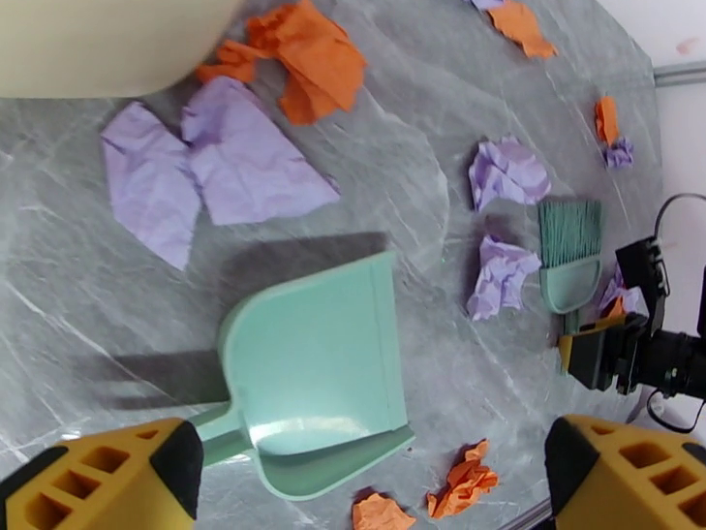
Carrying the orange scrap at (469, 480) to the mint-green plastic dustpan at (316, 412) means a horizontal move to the left in the frame.
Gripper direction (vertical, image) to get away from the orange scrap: up.
